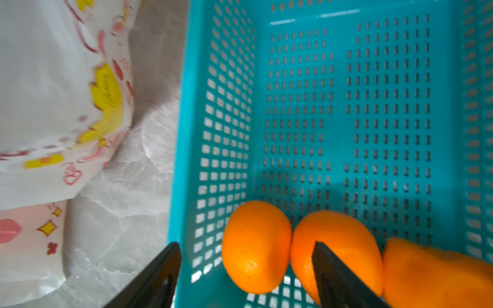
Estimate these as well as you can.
### To have my jaws aim straight at the teal basket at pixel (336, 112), which way in my camera view: up or down? Answer in JSON.
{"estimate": "up"}

### To center the gripper on the teal basket, go left or right? Answer in JSON.
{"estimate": "right"}

### How far forward until the jaws are level with the orange at pixel (257, 232) in millimeters? Answer in JSON.
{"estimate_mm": 34}

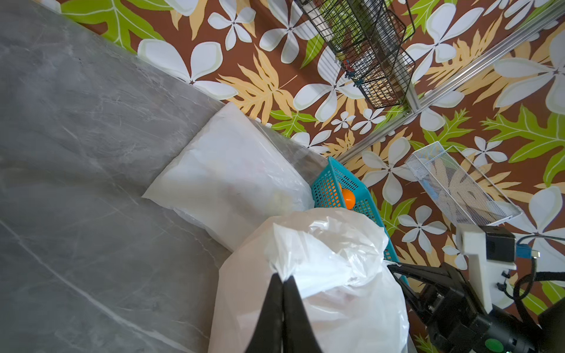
### To center the gripper on the plastic bag at pixel (230, 183), go left or right? Answer in JSON.
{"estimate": "left"}

### How far forward until the jaws are level with the plastic bag at pixel (230, 183) in millimeters? Answer in JSON.
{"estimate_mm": 275}

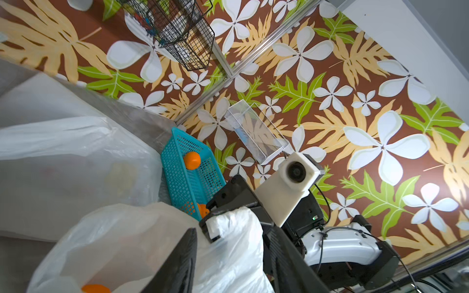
### To center the gripper on the teal basket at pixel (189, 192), go left or right? Answer in JSON.
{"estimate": "left"}

### How far forward until the jaws are level with the teal basket in millimeters? Answer in JSON.
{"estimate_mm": 289}

